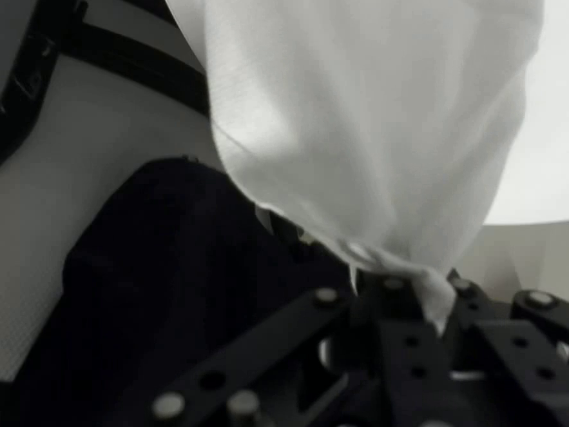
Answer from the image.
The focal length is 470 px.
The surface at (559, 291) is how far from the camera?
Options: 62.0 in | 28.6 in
62.0 in
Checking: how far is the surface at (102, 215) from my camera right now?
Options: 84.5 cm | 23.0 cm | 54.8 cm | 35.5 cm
35.5 cm
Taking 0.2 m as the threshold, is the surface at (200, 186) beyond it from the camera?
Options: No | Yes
Yes
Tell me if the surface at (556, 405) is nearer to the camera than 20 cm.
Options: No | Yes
Yes
